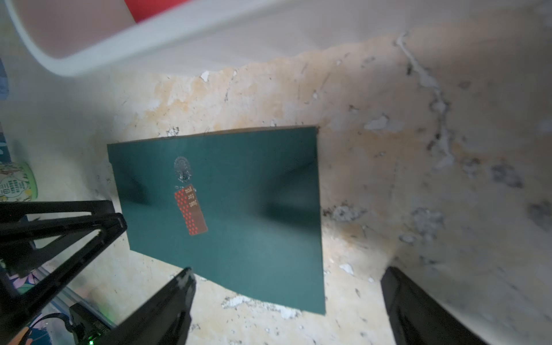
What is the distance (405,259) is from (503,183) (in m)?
0.049

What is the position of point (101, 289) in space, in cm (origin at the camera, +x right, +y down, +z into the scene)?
(-25.0, 15.6, 26.7)

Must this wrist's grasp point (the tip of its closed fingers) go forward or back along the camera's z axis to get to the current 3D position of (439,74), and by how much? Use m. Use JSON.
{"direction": "back", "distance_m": 0.018}

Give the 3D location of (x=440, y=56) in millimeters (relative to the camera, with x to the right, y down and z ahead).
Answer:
(63, -41, 77)

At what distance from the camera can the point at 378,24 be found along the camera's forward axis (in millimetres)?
83

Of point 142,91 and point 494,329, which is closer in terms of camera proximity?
point 494,329

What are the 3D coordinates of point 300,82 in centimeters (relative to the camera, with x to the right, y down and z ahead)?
(1.0, -4.2, 10.1)

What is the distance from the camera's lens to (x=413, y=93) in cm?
8.2

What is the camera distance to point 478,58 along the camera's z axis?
0.237 ft

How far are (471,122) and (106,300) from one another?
0.415 metres

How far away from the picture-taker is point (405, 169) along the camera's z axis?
8.9 centimetres

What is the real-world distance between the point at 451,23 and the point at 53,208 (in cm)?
28.8

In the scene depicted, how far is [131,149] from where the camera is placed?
176 millimetres

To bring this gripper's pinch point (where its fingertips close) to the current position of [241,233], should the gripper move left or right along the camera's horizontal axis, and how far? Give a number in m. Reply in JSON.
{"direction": "left", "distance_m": 0.030}

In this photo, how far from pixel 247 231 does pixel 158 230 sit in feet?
0.343

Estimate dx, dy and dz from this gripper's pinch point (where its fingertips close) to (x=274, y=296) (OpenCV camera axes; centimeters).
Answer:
(-0.6, 3.3, 4.1)

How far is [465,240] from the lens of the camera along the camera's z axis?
0.084 meters

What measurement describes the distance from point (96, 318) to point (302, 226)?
0.388 metres

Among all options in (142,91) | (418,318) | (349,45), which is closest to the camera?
(418,318)

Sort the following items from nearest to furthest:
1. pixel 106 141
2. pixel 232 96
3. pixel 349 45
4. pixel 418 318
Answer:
pixel 418 318, pixel 349 45, pixel 232 96, pixel 106 141

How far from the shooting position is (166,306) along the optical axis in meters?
0.082

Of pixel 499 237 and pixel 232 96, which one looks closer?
pixel 499 237

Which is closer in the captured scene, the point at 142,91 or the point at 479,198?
the point at 479,198

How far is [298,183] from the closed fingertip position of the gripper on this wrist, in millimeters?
47

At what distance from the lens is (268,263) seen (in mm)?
133

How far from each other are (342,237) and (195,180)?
0.363 feet

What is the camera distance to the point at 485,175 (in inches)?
3.05
